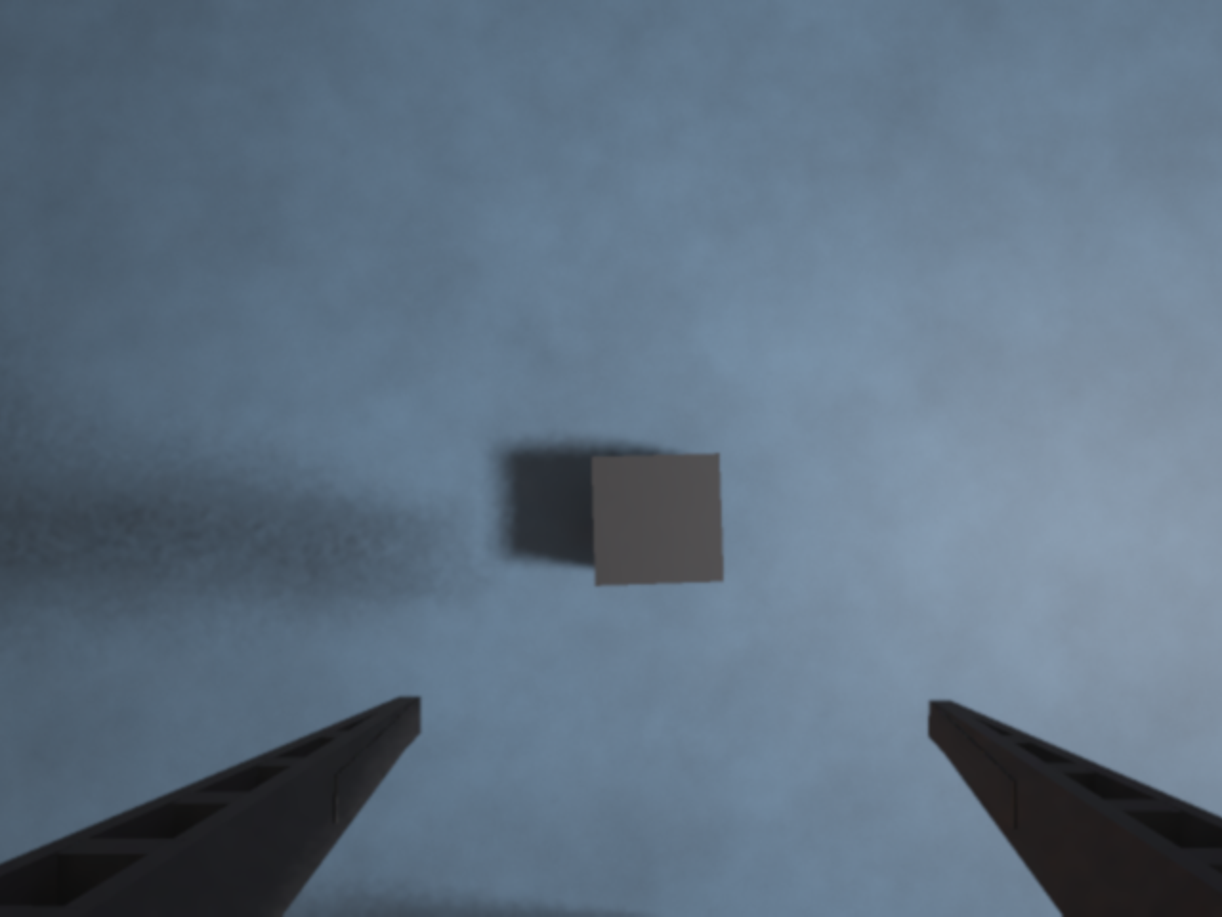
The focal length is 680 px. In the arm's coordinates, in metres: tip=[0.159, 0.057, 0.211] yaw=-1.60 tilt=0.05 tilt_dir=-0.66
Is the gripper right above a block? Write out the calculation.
Block: pixel (657, 520)
Going straight down, the gripper lands at: (664, 596)
Offset right in the image ≈ -0.003 m
Offset up in the image ≈ 0.032 m
Image right, in the arm's axes = (cos(yaw), sin(yaw)) = (cos(-1.60), sin(-1.60)) = (-0.029, -1.000)
Image up, in the arm's axes = (-sin(yaw), cos(yaw)) = (1.000, -0.029)
Move = offset right × image right + offset up × image up = -0.003 × (-0.029, -1.000) + 0.032 × (1.000, -0.029) = (0.032, 0.002) m
Goal = tip + move = (0.159, 0.057) + (0.032, 0.002) = (0.191, 0.059) m
Distance to move = √(0.032² + 0.002²) = 0.032 m
Lined up (within 0.02 m)? 0.032 ≥ 0.02, so no
